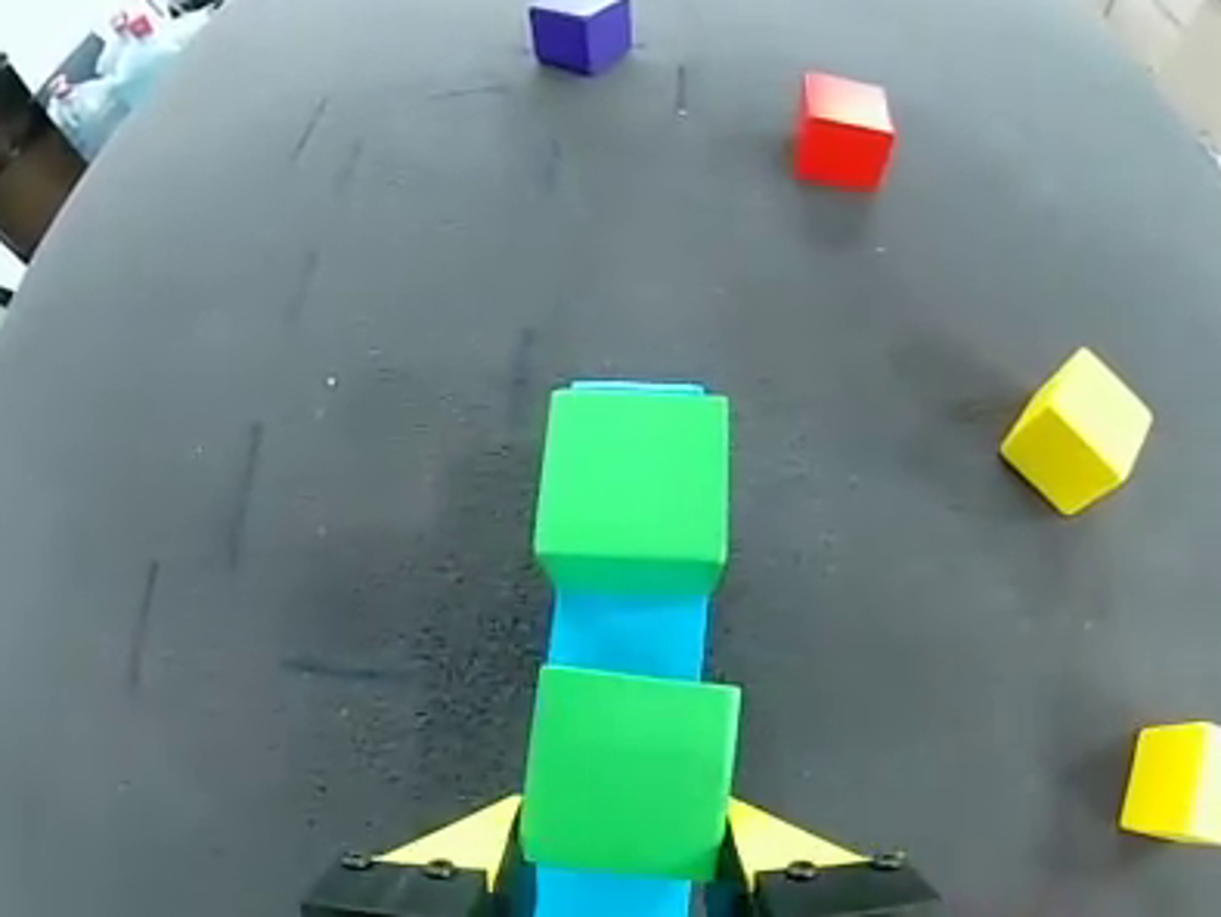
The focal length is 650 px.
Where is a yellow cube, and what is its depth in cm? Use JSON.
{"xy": [1079, 429], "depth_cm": 13.6}
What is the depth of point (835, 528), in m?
0.163
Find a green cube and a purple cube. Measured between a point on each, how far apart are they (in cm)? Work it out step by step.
Green cube: pixel (627, 791), depth: about 8.9 cm
Purple cube: pixel (577, 20), depth: about 19.1 cm
Offset in the image plane: about 24.6 cm
Depth offset = 19.1 - 8.9 = 10.2 cm
Straight-line distance = sqrt(offset in the image plane^2 + depth offset^2) = sqrt(24.6^2 + 10.2^2) = 26.6 cm
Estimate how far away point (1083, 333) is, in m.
0.178
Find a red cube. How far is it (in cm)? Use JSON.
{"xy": [847, 134], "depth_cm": 17.3}
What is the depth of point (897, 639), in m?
0.155
